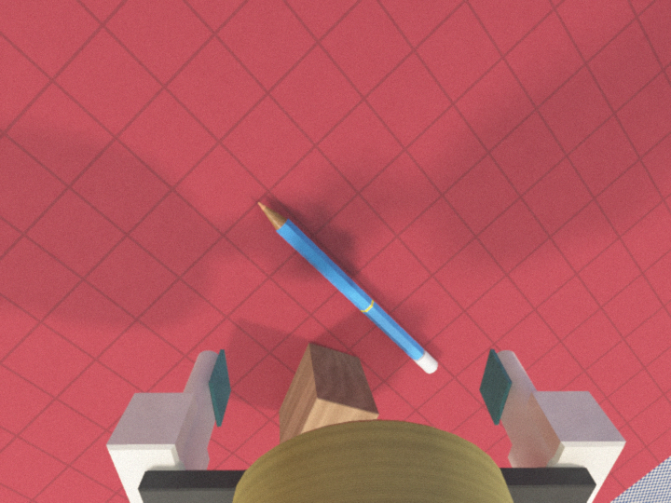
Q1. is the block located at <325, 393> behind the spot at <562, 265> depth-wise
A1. nope

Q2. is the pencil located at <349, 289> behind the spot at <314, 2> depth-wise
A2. yep

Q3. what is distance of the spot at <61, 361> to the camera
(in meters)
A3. 0.204

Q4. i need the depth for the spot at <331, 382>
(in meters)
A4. 0.192

